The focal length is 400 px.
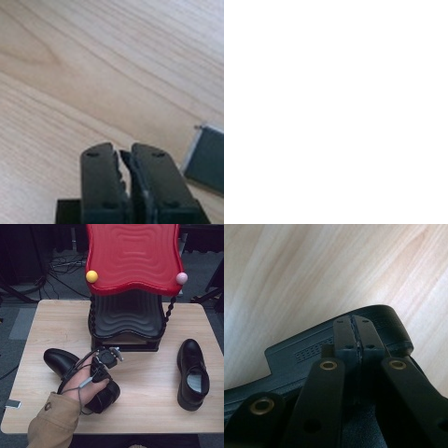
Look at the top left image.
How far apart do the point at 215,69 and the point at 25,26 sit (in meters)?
0.075

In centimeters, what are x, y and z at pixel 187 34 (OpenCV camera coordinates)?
(2.9, -2.9, 15.8)

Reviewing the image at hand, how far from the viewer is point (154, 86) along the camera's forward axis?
15.6 centimetres

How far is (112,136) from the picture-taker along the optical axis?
15.4cm

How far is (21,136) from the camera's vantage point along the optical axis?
0.507ft

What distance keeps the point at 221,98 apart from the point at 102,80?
4.5cm

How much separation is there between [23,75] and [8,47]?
0.50 inches

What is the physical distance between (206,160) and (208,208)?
1.8 centimetres

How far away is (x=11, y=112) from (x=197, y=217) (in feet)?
0.323

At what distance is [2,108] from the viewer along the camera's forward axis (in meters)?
0.156

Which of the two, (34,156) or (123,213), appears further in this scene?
(34,156)

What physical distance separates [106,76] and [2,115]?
43 millimetres

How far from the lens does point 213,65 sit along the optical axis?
0.514ft

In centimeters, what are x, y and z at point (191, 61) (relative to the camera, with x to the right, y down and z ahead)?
(3.0, -1.9, 15.7)

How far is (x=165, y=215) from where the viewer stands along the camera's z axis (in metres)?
0.076

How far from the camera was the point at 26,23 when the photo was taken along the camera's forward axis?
160 mm

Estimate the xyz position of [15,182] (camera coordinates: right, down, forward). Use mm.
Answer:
(-37, 27, 152)

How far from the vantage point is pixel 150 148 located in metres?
0.113

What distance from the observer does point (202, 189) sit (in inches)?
5.97
